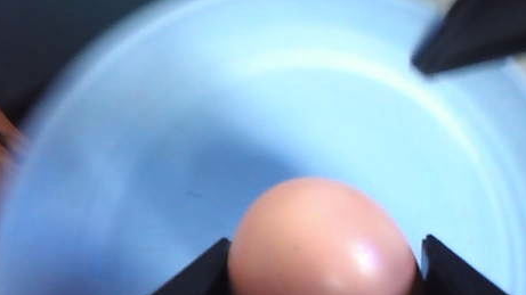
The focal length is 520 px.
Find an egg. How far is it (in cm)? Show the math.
Position in the image: (326, 280)
Edges: (231, 290), (421, 286)
Size in pixels = sqrt((421 - 231)^2 + (290 - 286)^2) = 190 px
Physical size: about 4.1 cm
Distance from the camera = focal length * physical size / size in pixels = 520 * 4.1 / 190 = 11.2 cm
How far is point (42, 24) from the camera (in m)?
0.29
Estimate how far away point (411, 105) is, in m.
0.23
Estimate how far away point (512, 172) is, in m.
0.23
